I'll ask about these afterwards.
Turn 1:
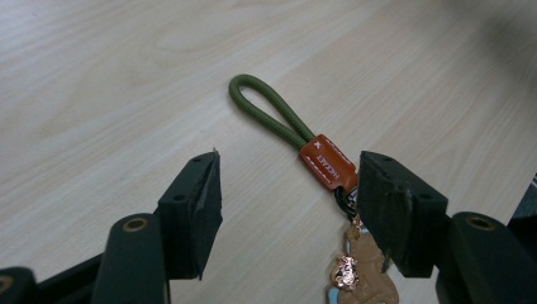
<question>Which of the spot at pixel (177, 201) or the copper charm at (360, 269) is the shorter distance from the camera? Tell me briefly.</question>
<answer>The spot at pixel (177, 201) sits closer.</answer>
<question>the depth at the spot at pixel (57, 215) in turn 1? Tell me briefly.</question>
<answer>It's 13.8 cm away.</answer>
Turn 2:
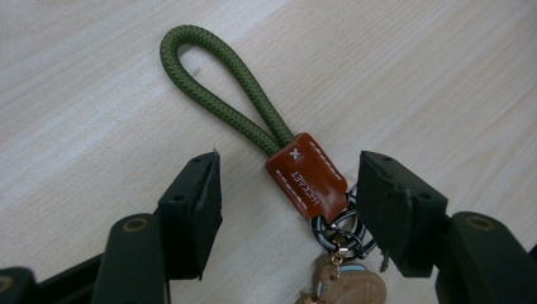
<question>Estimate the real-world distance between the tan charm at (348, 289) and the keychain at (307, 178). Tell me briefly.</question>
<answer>approx 5.8 cm</answer>
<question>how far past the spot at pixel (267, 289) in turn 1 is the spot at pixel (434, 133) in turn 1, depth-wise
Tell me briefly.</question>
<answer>About 6.4 cm.</answer>
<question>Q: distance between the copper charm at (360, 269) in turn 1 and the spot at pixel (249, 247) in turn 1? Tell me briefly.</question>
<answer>About 6.5 cm, straight-line.</answer>
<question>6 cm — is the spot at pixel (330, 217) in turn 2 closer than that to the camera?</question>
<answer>No.</answer>
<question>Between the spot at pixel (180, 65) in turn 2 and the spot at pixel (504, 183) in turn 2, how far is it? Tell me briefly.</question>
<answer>Around 18.3 cm.</answer>
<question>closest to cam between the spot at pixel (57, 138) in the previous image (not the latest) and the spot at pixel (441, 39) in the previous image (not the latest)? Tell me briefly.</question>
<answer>The spot at pixel (57, 138) in the previous image (not the latest) is closer.</answer>
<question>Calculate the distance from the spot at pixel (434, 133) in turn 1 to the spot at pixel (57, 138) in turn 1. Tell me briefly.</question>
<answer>They're about 25.2 cm apart.</answer>
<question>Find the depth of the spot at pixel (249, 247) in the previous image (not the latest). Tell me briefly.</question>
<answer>Approximately 15.2 cm.</answer>
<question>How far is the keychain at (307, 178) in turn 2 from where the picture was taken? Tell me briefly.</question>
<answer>Close to 11.7 cm.</answer>
